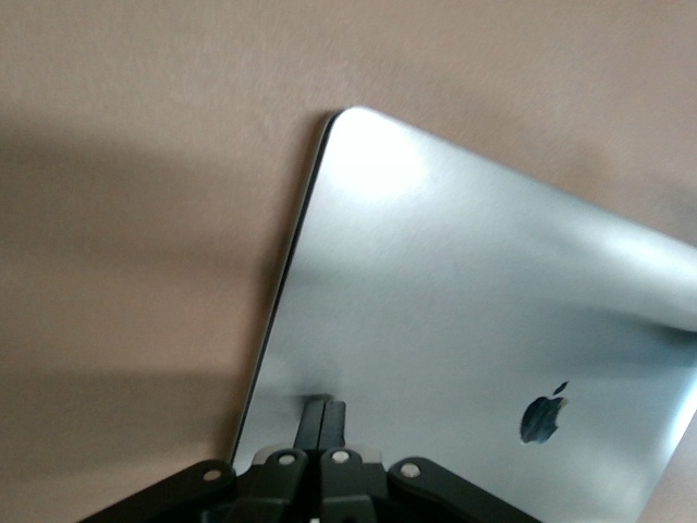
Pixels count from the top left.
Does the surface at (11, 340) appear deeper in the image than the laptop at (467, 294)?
no
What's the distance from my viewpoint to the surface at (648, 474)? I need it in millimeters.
about 288 mm
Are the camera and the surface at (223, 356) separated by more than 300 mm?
no
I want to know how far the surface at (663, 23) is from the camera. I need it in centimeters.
about 19.2 cm
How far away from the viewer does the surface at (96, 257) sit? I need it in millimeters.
about 128 mm
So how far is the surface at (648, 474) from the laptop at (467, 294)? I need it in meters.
about 0.227 m
